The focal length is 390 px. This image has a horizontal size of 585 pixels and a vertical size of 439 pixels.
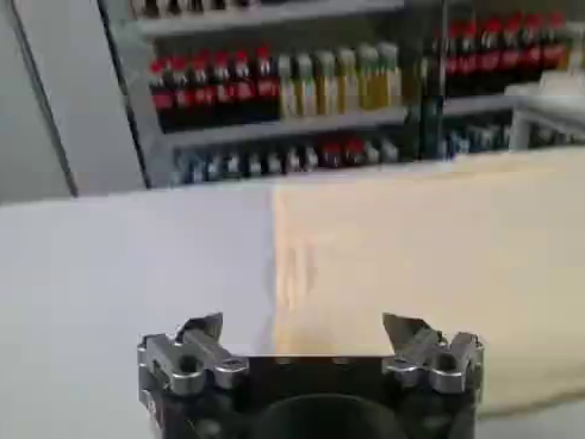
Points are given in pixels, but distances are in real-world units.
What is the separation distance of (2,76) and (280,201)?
1885 millimetres

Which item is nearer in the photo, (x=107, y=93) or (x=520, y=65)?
(x=520, y=65)

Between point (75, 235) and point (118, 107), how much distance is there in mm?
1505

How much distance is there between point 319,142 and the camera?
1.533 metres

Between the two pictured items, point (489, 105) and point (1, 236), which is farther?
point (489, 105)

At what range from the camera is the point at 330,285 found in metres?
0.386

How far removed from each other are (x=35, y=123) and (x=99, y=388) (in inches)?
78.86

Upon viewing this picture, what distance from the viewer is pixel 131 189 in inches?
79.34

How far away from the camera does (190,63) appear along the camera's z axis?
130.3 cm

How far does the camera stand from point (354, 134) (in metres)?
1.563

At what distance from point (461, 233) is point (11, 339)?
1.559 feet

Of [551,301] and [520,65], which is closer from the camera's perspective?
[551,301]

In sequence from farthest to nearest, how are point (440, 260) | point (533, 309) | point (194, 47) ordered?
point (194, 47) > point (440, 260) > point (533, 309)

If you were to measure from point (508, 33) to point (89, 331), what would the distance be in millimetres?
1503

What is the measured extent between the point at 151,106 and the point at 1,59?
3.247 ft

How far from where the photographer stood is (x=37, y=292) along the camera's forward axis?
41.9 centimetres

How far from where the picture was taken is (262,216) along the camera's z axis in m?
0.543

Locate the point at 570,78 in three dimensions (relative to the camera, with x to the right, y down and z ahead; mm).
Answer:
(745, -379, 1075)

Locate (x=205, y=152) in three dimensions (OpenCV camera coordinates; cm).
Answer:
(-36.0, -27.7, 161.6)

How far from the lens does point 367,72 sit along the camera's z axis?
1.339 m

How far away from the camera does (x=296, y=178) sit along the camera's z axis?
0.665m

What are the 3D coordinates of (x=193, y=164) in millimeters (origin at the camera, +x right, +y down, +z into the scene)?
(-387, -215, 1525)

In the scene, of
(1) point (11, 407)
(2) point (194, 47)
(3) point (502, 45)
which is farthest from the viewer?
(2) point (194, 47)
